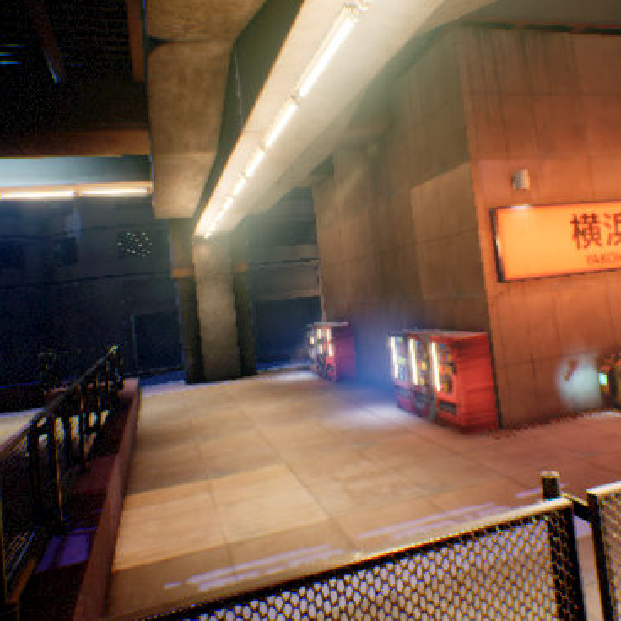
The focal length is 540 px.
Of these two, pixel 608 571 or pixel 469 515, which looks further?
pixel 469 515

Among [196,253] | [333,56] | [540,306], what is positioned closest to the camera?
[333,56]

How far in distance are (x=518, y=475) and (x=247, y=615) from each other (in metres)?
5.04

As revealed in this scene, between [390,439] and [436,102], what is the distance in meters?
7.87

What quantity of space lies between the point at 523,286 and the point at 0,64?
42.3 feet

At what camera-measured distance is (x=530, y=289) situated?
1188 centimetres

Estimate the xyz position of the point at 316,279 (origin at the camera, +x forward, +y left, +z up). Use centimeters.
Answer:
(3671, -45, 227)

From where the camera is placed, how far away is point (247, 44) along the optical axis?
26.1ft

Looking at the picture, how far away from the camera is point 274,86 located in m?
7.24

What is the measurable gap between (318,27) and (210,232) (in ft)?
51.4

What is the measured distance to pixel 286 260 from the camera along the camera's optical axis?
117 ft

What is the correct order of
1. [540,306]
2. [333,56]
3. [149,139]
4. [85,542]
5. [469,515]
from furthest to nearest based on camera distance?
[149,139]
[540,306]
[469,515]
[333,56]
[85,542]

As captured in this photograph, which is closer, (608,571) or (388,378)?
(608,571)

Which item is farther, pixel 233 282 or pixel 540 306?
pixel 233 282

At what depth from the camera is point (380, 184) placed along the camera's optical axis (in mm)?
16106

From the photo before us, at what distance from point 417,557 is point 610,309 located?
8589mm

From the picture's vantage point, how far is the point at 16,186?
17.2 meters

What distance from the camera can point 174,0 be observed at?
21.1 feet

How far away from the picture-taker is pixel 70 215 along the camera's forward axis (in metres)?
33.1

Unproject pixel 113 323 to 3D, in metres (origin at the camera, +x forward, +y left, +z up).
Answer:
(32.83, 11.68, -0.60)

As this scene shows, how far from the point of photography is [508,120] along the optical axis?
38.5 feet

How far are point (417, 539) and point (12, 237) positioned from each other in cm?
3540

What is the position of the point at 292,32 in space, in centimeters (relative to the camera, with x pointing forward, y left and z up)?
(574, 19, 309)
